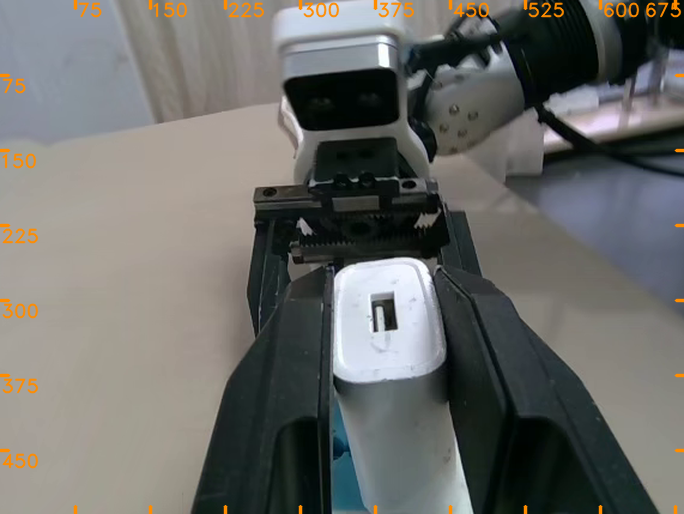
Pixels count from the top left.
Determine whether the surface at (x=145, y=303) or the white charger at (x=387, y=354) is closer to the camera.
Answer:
The white charger at (x=387, y=354) is the nearer one.
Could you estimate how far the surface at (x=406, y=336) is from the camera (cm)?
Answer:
Around 9.2 cm.
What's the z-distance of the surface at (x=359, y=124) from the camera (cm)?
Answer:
I'd say 19.2 cm.
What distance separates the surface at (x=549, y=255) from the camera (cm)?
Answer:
Approximately 26.0 cm.
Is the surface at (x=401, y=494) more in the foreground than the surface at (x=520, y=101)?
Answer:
Yep
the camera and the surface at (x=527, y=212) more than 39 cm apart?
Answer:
Nope
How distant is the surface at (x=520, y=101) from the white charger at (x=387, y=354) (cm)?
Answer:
My estimate is 22.8 cm.
